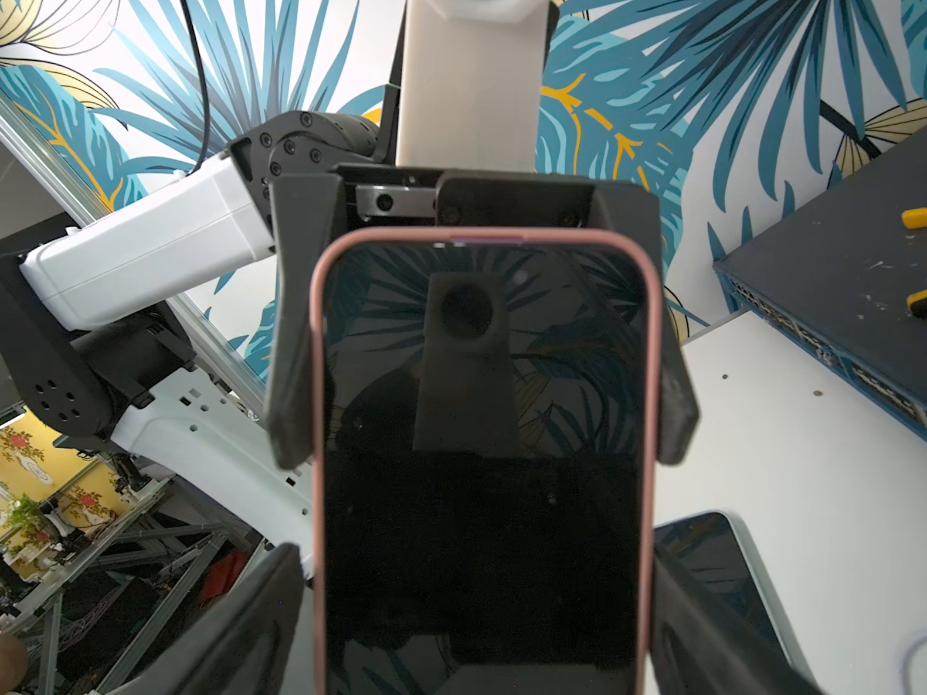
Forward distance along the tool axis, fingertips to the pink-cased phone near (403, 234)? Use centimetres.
1.8 centimetres
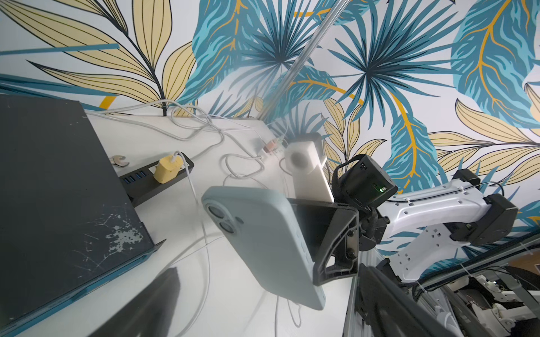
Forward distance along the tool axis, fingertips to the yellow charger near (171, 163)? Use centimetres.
26.6 centimetres
